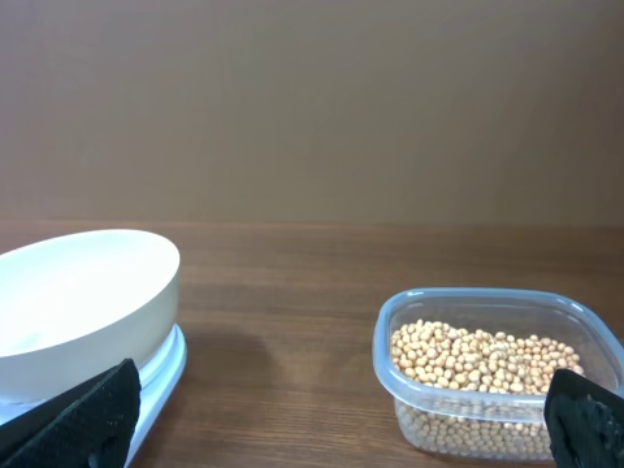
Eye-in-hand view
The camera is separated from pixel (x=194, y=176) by 26 in.
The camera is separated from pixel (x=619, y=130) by 20 in.
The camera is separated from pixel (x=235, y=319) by 17 in.
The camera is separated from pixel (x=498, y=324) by 13 in.
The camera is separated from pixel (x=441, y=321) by 13 in.
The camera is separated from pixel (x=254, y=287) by 19 in.
